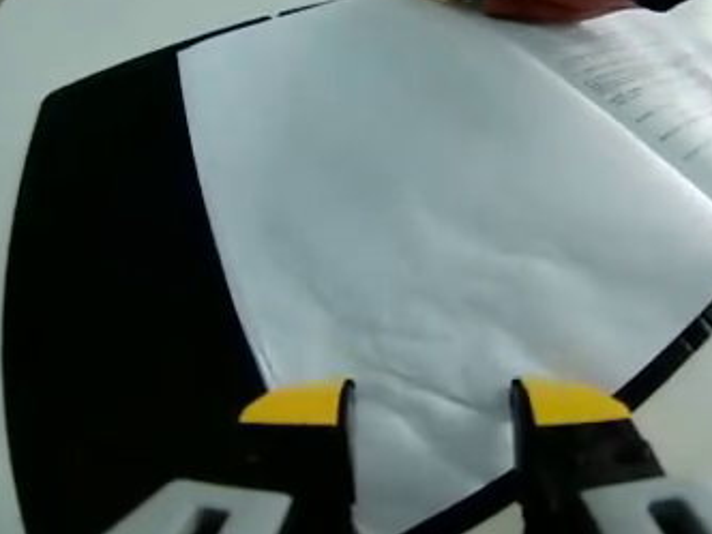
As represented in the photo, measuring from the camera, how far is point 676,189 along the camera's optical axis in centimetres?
15.7

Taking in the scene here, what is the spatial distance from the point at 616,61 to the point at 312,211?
20.0cm

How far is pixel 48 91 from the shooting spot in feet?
0.864

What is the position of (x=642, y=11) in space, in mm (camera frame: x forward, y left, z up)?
(268, -229, 200)

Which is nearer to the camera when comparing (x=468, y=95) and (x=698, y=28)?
(x=468, y=95)

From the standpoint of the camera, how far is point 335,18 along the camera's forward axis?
0.269 meters

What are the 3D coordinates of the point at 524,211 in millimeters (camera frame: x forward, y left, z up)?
(163, -64, 20)

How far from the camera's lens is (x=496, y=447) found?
0.119 metres

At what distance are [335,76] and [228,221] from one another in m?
0.107

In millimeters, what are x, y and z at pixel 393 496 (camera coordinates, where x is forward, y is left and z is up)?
(115, -8, -65)

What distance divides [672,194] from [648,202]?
1.5cm

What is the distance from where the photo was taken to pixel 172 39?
0.934 ft

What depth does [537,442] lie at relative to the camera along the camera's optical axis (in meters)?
0.079

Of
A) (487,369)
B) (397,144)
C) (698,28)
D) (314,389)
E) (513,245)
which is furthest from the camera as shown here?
(698,28)

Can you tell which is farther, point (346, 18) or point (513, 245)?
point (346, 18)

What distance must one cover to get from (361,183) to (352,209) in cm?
1.4

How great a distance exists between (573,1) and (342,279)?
0.712ft

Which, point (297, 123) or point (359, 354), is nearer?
point (359, 354)

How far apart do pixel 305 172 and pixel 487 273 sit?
8.7 centimetres

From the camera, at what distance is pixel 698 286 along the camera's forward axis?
0.134 meters

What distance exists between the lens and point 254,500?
0.071m

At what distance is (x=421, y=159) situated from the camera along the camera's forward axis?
18.5cm

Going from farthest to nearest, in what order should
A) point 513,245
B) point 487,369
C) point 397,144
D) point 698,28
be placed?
point 698,28 > point 397,144 > point 513,245 > point 487,369
